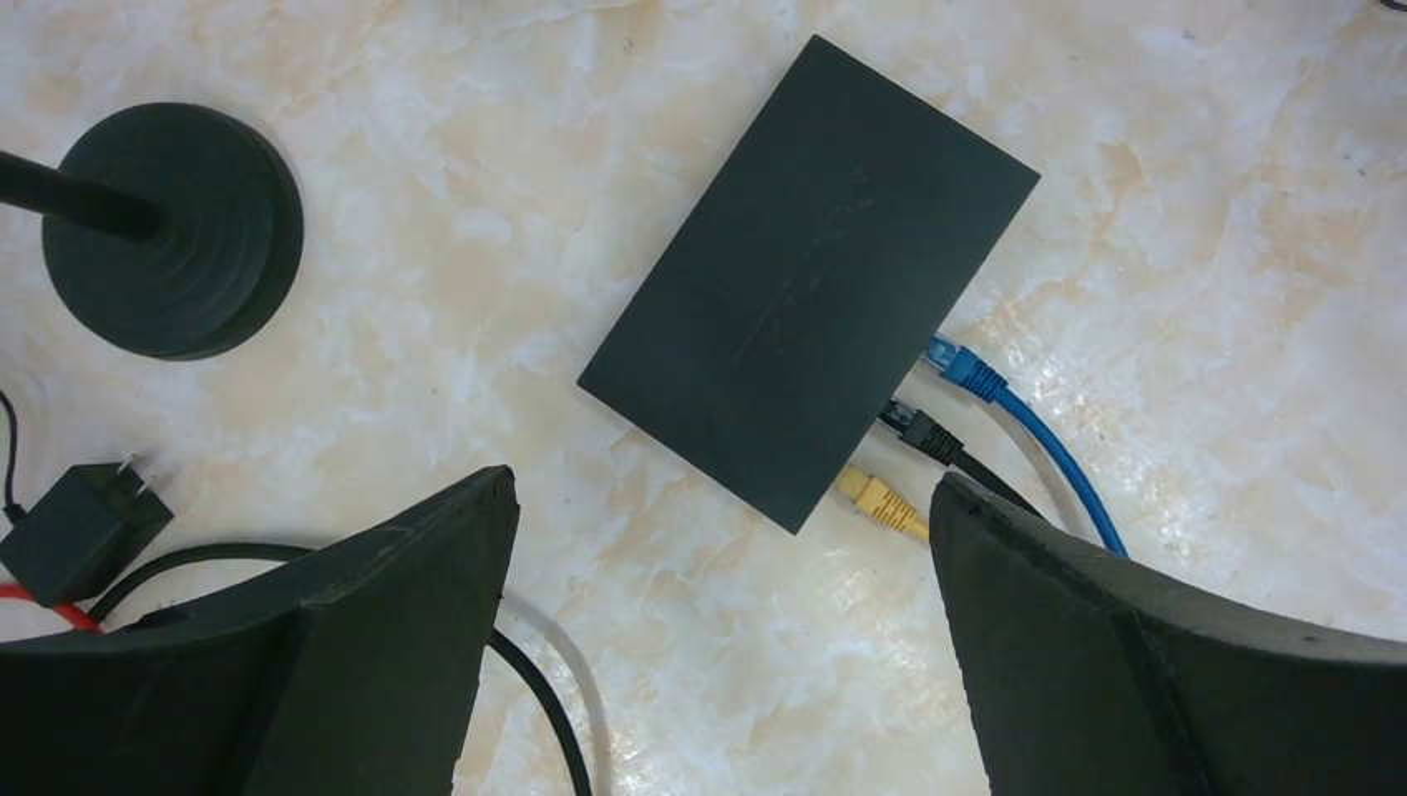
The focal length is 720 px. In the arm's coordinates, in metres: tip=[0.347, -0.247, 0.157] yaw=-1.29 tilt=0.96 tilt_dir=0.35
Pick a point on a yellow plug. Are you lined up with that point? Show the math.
Yellow plug: pixel (861, 488)
Where the gripper would land if lowered vertically: (746, 479)
Error right in the image: about 0.043 m
Error up in the image: about -0.003 m
Image right, in the arm's axes = (cos(yaw), sin(yaw)) = (cos(-1.29), sin(-1.29)) = (0.277, -0.961)
Image up, in the arm's axes = (-sin(yaw), cos(yaw)) = (0.961, 0.277)
Move = error right * image right + error up * image up = 0.043 * (0.277, -0.961) + (-0.003) * (0.961, 0.277) = (0.009, -0.042) m
Goal = tip + move = (0.347, -0.247) + (0.009, -0.042) = (0.356, -0.289) m
Length of the move = sqrt(0.009^2 + (-0.042)^2) = 0.043 m
Lined up (within 0.02 m)? 0.043 >= 0.02, so no
